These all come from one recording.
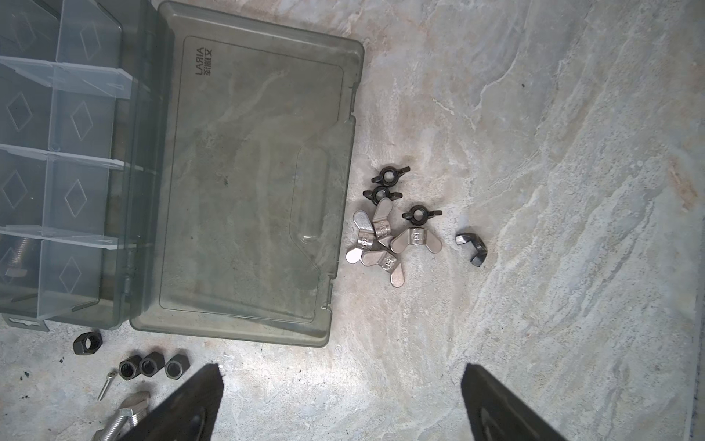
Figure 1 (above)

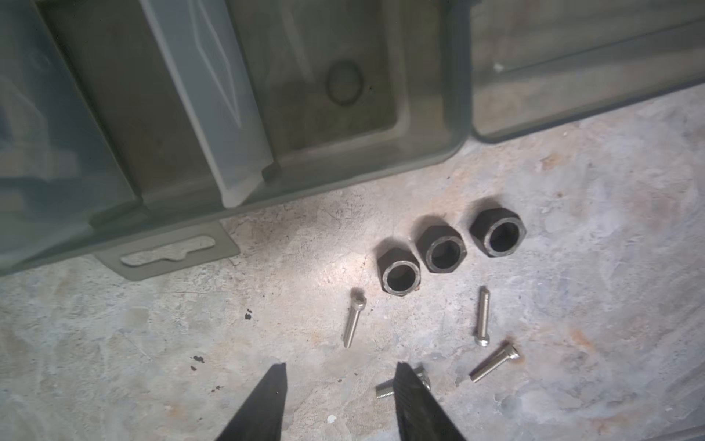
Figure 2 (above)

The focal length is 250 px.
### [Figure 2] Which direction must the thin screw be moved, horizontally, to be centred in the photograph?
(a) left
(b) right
(a) left

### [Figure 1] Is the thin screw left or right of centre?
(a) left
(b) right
(a) left

